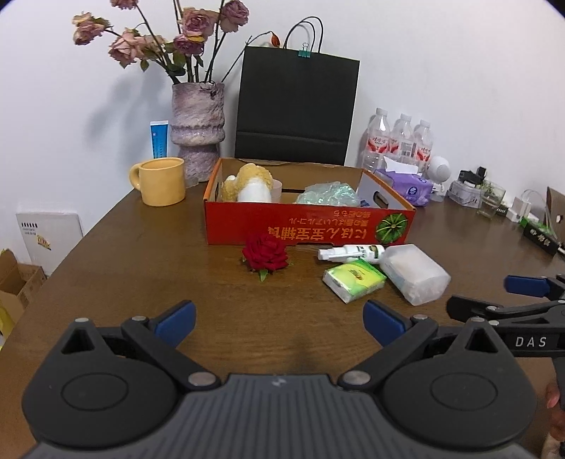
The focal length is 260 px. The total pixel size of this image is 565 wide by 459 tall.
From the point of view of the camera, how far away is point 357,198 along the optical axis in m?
0.454

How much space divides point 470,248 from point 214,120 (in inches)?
24.64

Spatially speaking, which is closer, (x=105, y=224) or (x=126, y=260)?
(x=126, y=260)

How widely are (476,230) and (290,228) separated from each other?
0.523 m

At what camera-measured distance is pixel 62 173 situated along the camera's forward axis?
656 mm

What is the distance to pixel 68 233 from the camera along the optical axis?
76.4 cm

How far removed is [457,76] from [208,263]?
86.3cm

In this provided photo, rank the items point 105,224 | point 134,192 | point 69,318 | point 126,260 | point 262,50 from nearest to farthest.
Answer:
point 69,318 → point 126,260 → point 105,224 → point 262,50 → point 134,192

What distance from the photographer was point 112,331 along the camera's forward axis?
0.266 feet

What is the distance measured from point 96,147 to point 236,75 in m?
0.476

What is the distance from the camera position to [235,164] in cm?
53.8

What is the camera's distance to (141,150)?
658 mm

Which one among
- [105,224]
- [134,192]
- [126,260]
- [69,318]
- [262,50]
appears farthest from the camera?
[134,192]

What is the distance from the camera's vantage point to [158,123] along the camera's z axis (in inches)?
21.29

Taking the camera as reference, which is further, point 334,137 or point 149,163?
point 334,137

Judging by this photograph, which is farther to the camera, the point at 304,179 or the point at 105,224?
the point at 304,179

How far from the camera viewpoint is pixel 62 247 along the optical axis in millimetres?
788

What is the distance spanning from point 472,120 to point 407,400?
0.942m

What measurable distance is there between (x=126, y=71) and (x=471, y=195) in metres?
1.108

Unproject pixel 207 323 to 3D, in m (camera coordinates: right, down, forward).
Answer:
(-0.075, 0.088, 0.252)

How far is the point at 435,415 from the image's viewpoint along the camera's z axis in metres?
0.040

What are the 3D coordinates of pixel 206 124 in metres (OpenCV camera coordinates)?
(-0.163, -0.249, 0.532)

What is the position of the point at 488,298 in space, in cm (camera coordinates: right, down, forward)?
(32.9, 9.7, 31.3)
